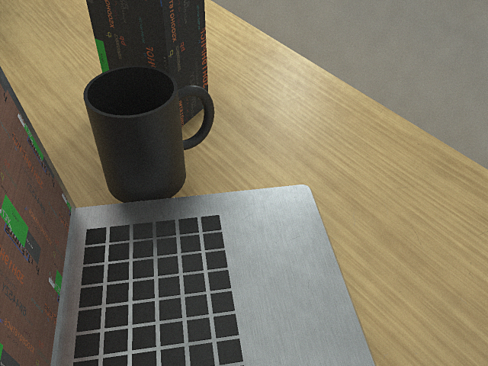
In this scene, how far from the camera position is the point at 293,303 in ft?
1.115

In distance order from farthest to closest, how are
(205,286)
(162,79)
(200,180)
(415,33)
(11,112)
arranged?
(415,33), (200,180), (162,79), (205,286), (11,112)

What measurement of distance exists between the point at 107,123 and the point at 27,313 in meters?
0.149

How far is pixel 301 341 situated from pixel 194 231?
12.5 cm

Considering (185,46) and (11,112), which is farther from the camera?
(185,46)

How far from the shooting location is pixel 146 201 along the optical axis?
409mm

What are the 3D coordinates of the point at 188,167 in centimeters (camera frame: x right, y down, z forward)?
(-5.5, -1.6, 45.8)

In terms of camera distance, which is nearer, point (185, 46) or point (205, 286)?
point (205, 286)

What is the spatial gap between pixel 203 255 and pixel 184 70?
19.8 centimetres

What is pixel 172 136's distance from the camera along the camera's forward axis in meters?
0.388

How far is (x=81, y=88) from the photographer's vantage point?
553mm

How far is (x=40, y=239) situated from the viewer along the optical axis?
31.6 centimetres

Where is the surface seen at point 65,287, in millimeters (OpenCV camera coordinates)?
(-134, 78, 345)

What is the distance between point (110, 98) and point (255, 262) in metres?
0.194

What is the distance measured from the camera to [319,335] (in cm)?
32.3

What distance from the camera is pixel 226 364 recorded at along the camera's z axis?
30.7cm

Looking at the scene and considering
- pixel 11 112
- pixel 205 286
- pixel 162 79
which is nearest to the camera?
pixel 11 112

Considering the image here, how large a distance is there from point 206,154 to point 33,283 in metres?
0.224

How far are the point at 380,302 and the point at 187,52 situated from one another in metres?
0.291

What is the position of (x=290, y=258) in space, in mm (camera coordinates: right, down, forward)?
(37, 60, 369)

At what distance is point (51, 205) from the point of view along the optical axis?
0.346m

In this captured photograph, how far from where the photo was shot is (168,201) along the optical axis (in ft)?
1.342

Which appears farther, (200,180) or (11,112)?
(200,180)
